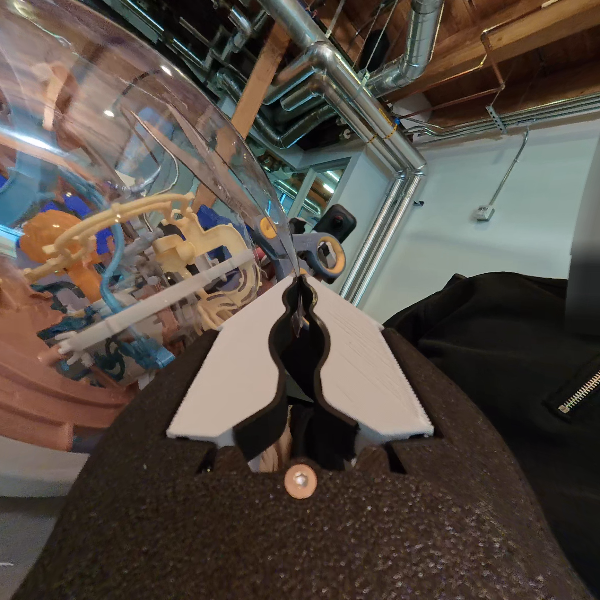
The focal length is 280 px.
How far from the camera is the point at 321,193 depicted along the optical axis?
4.899 meters

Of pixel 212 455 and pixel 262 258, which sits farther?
pixel 262 258

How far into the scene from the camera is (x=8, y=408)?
3.60 inches

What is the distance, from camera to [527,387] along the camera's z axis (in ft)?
0.844

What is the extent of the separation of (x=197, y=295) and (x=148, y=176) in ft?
0.203

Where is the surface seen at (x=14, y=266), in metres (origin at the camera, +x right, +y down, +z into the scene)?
(-0.109, -0.013, 0.108)

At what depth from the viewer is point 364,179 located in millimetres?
3365

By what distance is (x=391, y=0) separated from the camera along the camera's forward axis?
255.1 cm

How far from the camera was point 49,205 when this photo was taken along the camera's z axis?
0.380 ft

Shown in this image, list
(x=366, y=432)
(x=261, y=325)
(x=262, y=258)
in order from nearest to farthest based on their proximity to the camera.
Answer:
(x=366, y=432)
(x=261, y=325)
(x=262, y=258)

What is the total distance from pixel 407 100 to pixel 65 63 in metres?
4.119

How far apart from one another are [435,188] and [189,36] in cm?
372.3

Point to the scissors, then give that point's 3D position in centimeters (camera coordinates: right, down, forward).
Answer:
[324,258], at (2.4, -3.9, 26.4)

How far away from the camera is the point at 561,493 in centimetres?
20.2

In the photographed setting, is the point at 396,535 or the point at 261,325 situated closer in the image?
the point at 396,535

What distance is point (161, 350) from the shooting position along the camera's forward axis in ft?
0.402

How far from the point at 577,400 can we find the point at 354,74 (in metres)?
2.912

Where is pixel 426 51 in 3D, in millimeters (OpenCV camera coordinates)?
(921, -1802, 2039)

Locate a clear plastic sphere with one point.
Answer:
(88, 193)
